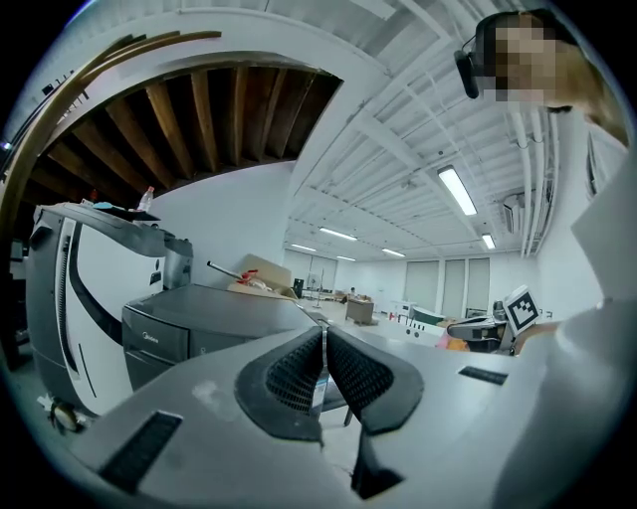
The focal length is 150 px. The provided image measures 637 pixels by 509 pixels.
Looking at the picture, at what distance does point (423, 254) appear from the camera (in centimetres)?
457.7

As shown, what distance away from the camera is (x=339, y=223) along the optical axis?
3.87 m

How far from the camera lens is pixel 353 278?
18.894ft

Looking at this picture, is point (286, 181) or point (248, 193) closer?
point (248, 193)

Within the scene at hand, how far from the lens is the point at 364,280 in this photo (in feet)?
18.21

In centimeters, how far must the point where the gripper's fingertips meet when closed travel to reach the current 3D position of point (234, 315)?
41.9

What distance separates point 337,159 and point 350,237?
8.413ft

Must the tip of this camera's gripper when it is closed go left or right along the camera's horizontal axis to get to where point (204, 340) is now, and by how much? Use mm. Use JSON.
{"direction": "left", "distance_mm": 265}

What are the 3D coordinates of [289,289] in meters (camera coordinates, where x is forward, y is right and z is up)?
(1.608, -0.344, -0.387)

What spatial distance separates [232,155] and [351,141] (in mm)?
1322

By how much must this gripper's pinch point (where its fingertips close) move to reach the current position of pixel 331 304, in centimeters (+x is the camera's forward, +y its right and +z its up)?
(552.8, 43.6, -188.9)

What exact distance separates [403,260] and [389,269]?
1.984 ft

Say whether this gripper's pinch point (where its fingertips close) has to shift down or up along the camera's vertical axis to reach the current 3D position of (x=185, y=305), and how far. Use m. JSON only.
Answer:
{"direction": "down", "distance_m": 0.100}

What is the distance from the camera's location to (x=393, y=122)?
1115 millimetres

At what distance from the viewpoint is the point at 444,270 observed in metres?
4.26

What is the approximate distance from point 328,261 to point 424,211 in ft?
12.63

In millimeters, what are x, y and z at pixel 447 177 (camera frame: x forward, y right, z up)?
(1197, 1333, 815)

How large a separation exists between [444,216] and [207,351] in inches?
142.92

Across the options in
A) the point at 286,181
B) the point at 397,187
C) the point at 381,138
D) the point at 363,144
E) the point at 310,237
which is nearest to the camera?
the point at 381,138

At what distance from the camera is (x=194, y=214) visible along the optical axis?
1.30 m

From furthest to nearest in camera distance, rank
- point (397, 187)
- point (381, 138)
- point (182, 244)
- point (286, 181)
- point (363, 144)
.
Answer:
point (397, 187) > point (286, 181) > point (363, 144) > point (381, 138) > point (182, 244)

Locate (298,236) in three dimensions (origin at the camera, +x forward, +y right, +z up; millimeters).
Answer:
(4849, -731, 610)

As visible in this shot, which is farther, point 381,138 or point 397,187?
point 397,187

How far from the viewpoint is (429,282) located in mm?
4554

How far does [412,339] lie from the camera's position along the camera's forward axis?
2.36 meters

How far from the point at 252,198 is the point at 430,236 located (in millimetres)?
4158

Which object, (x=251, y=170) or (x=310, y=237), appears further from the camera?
(x=310, y=237)
